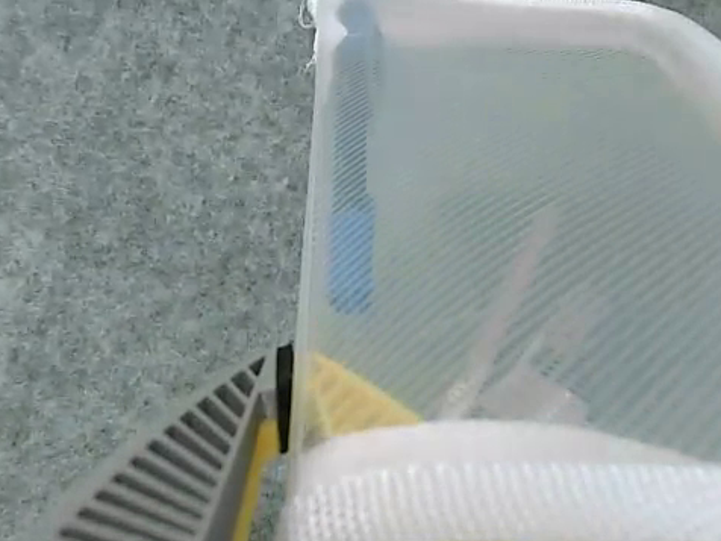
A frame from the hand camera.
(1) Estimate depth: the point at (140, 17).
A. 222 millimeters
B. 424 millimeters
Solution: A.
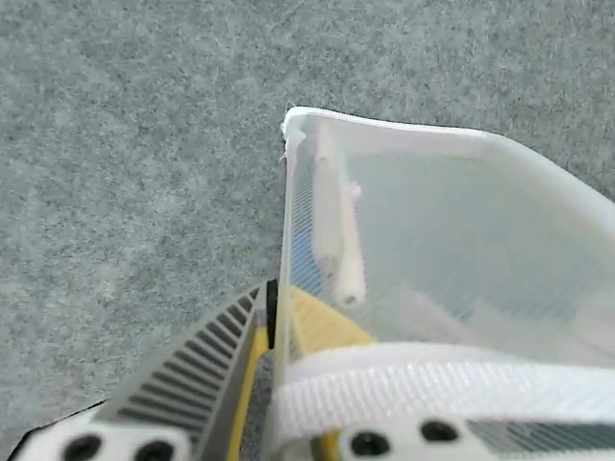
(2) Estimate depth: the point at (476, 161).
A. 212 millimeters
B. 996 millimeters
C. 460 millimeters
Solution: A.
